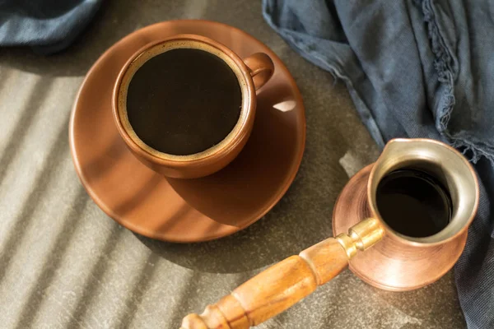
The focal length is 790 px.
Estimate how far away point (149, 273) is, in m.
0.500
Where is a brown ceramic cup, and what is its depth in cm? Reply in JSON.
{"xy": [216, 153], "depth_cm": 44.4}
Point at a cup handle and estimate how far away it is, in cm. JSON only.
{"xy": [259, 68], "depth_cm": 46.3}
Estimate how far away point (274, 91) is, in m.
0.498
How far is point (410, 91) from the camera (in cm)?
51.0
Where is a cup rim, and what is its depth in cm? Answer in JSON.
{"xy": [211, 150], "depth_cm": 44.7}
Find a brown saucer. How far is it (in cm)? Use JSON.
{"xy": [198, 195], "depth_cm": 47.8}
